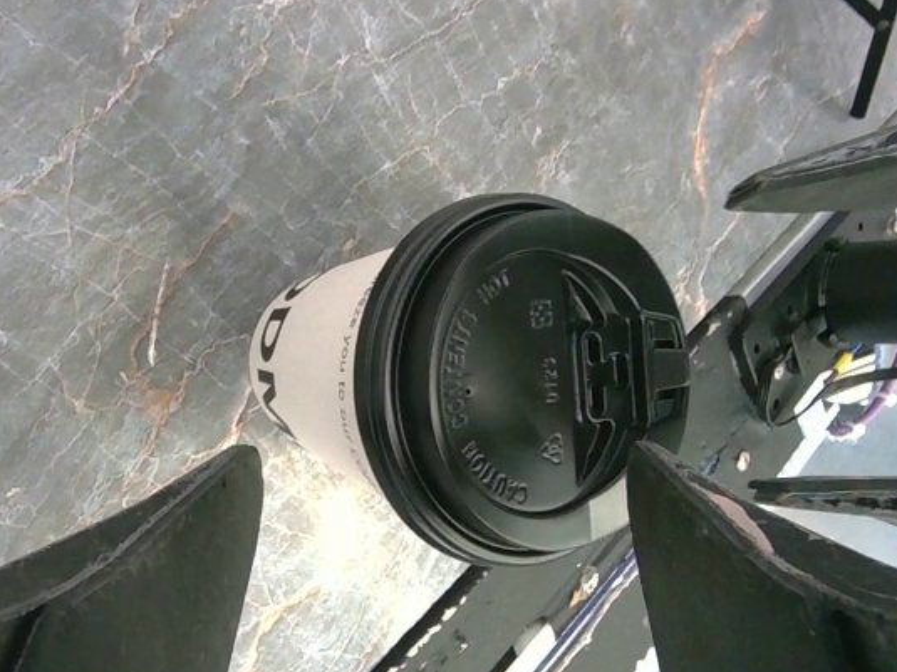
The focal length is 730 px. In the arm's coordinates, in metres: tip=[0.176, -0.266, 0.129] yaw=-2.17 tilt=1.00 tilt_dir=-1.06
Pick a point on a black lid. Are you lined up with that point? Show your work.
Black lid: at (530, 376)
Spot straight below the gripper: (441, 459)
Offset right in the picture ≈ 0.024 m
Offset up in the picture ≈ 0.016 m
Picture right, in the arm's axes = (cos(yaw), sin(yaw)) = (cos(-2.17), sin(-2.17)) = (-0.564, -0.826)
Picture up, in the arm's axes = (-sin(yaw), cos(yaw)) = (0.826, -0.564)
Move = offset right × picture right + offset up × picture up = 0.024 × (-0.564, -0.826) + 0.016 × (0.826, -0.564) = (0.000, -0.029) m
Target = tip + move = (0.176, -0.266) + (0.000, -0.029) = (0.176, -0.295) m
Distance to move = √(0.000² + (-0.029)²) = 0.029 m
Lined up (within 0.02 m)? 0.029 ≥ 0.02, so no
